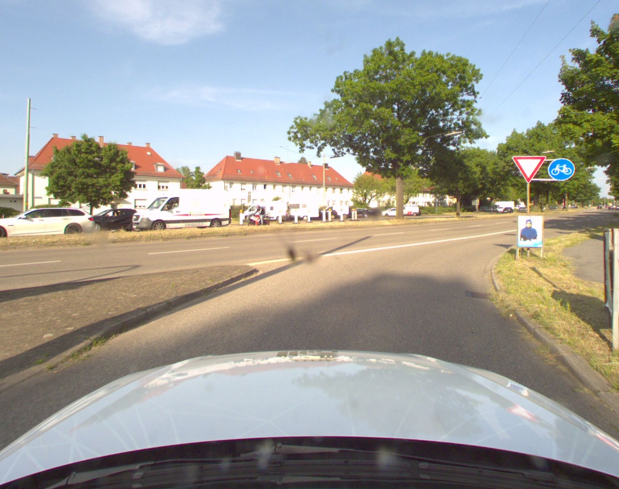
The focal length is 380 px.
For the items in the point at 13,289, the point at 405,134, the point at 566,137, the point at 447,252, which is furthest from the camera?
the point at 405,134

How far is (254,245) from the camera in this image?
15.1m

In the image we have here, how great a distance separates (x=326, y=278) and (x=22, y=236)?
15.7m

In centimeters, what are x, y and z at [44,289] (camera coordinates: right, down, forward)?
(-465, 77, 663)

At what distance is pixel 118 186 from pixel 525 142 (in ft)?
191

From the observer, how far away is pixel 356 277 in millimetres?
8571

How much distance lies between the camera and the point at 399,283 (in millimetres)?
8041

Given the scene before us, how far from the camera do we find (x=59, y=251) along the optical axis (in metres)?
12.7

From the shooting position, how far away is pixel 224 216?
24.0m

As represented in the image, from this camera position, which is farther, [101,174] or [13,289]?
[101,174]

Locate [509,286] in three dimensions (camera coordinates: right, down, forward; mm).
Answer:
(3809, 769, 7362)

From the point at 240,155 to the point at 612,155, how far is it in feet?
197

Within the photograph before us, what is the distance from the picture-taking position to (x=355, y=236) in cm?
1938

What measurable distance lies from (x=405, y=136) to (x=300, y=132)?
27.2ft

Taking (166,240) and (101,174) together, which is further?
(101,174)

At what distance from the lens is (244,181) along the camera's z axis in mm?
67217

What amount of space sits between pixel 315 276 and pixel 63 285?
17.0 ft

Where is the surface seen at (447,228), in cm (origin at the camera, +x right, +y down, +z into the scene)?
(1001, -125, 2755)

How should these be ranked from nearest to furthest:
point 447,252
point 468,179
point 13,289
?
1. point 13,289
2. point 447,252
3. point 468,179

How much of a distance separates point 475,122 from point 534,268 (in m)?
21.6

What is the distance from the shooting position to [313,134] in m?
28.8

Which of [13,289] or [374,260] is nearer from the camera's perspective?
[13,289]

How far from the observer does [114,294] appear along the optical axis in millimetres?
6137
